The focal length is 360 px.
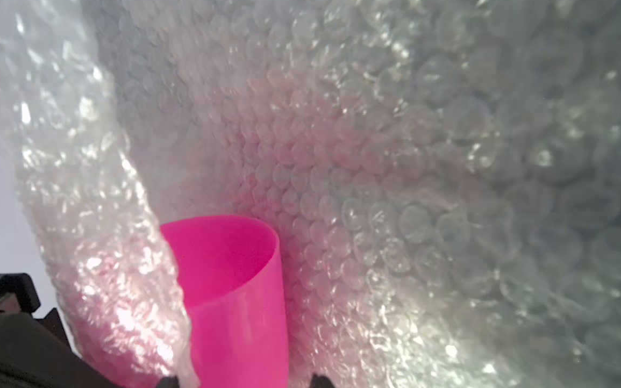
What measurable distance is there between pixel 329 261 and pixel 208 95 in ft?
0.304

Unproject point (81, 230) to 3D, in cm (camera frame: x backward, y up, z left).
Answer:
(-8.3, -0.9, 5.9)

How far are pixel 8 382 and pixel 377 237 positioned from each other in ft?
0.385

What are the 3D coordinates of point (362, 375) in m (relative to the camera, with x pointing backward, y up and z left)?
(-0.149, -0.067, -0.019)

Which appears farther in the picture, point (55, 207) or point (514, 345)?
point (514, 345)

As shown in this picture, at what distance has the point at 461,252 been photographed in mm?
110

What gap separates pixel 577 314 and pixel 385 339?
0.057 meters

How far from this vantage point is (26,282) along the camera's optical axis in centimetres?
12.9

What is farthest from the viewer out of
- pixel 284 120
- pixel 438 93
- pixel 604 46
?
pixel 284 120

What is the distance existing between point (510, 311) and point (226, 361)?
0.082 meters

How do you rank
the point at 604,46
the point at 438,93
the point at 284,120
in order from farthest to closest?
1. the point at 284,120
2. the point at 438,93
3. the point at 604,46

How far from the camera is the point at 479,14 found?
9.1 centimetres

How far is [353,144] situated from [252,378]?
8.2 centimetres

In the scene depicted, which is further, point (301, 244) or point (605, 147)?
point (301, 244)

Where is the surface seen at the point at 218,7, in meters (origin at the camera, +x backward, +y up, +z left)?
(-0.148, 0.073, 0.039)

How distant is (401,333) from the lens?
13.1 cm

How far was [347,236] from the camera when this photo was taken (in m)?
0.136

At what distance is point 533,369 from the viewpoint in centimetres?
10.6

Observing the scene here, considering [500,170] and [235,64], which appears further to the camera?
[235,64]

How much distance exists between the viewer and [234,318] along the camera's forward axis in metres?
0.116

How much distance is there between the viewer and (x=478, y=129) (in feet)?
0.323

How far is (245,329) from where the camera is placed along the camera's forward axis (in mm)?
120

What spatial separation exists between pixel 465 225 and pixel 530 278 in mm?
18
